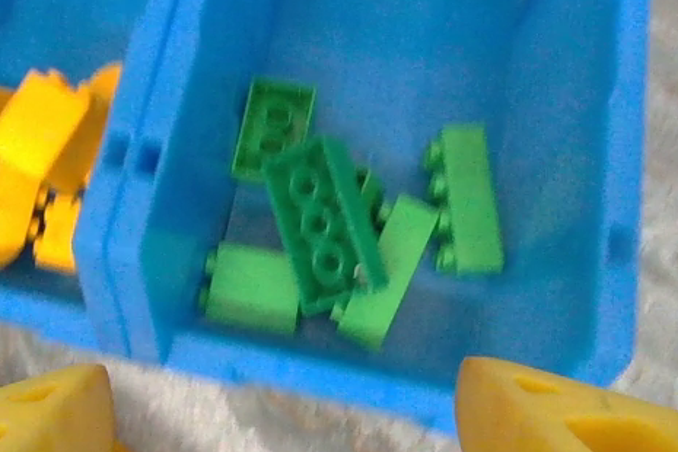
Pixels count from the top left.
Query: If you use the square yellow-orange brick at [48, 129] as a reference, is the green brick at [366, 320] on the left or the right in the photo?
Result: Right
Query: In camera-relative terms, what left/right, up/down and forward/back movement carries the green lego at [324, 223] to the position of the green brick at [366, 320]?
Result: 1.7 cm to the right, 4.0 cm down, 0.0 cm forward
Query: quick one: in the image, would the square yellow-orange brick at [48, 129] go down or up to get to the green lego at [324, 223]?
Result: Down
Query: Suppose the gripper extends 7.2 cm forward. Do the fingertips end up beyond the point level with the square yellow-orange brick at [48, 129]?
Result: No
